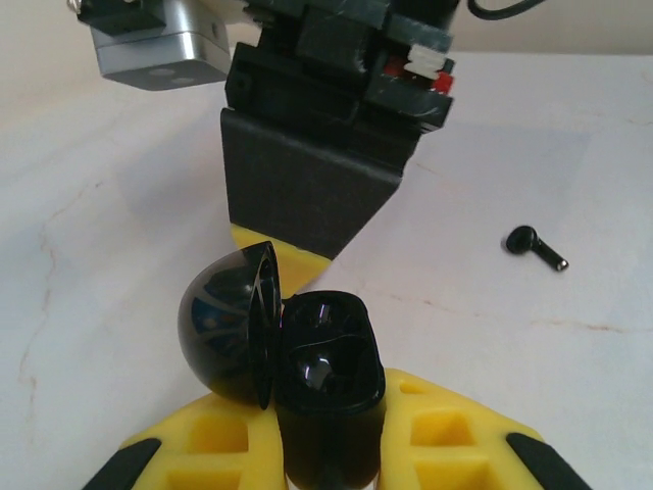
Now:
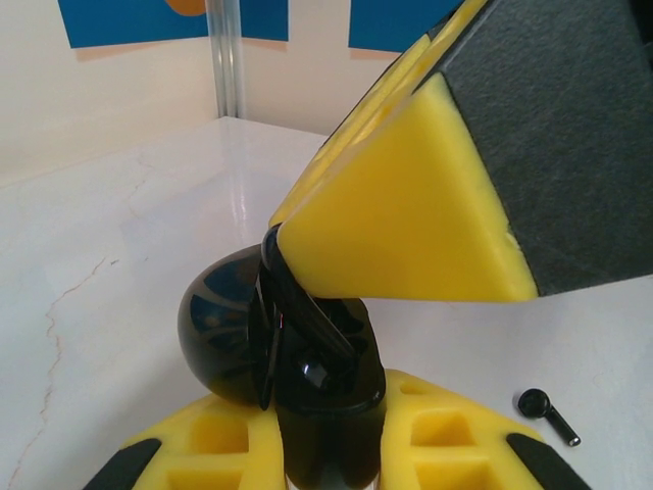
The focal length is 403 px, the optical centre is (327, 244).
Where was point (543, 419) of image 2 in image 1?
[531, 252]
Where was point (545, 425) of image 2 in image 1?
[533, 257]
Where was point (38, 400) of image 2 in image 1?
[39, 300]
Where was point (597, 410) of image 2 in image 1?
[587, 239]
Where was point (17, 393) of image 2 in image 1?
[20, 296]
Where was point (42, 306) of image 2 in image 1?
[34, 228]
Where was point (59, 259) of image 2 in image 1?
[46, 189]
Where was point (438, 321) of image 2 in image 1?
[424, 187]
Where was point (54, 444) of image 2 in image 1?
[58, 330]
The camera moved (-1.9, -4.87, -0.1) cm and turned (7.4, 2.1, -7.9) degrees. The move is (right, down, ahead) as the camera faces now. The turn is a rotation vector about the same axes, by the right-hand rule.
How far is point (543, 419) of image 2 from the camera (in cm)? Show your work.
In image 1: (531, 252)
Lens distortion: small
Corrected for the turn = (531, 252) rotated by (-7.4, -2.1, 7.9) degrees = (509, 331)
Disparity in y = 331 - 419 = -88 px
Pixels from centre = 331 - 244 = 87 px
Depth = (focal length · move down - pixels from centre · move ahead) / disparity = (403 · (-4.87) - 87 · (-0.1)) / (-88) = (-1962.61 - (-8.7)) / (-88) = -1953.91 / (-88) = 22.2 cm
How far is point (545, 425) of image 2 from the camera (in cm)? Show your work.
In image 1: (533, 257)
Lens distortion: small
Corrected for the turn = (533, 257) rotated by (-7.4, -2.1, 7.9) degrees = (511, 336)
Disparity in y = 336 - 425 = -89 px
Pixels from centre = 336 - 244 = 92 px
Depth = (focal length · move down - pixels from centre · move ahead) / disparity = (403 · (-4.87) - 92 · (-0.1)) / (-89) = (-1962.61 - (-9.2)) / (-89) = -1953.41 / (-89) = 21.9 cm
